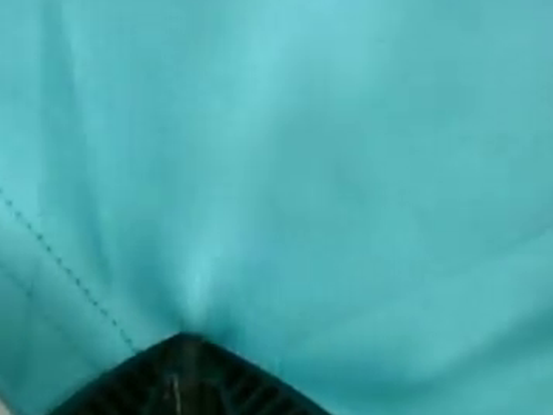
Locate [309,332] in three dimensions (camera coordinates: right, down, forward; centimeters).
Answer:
(0.6, 2.3, 12.8)

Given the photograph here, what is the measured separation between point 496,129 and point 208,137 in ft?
0.16

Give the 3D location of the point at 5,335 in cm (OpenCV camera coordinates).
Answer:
(-4.8, 2.3, 12.1)

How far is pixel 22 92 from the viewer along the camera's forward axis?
4.60 inches

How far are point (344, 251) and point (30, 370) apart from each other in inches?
2.38

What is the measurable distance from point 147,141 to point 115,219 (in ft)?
0.05

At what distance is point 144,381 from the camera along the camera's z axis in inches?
4.30

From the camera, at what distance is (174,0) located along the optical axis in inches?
4.47

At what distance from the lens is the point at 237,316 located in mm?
127

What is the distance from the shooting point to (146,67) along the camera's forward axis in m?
0.12

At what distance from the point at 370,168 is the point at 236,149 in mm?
23

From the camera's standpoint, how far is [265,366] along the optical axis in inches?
5.04

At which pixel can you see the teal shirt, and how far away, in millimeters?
[329, 135], 121 millimeters

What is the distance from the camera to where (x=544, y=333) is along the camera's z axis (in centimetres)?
12.7

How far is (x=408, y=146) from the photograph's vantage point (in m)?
0.12
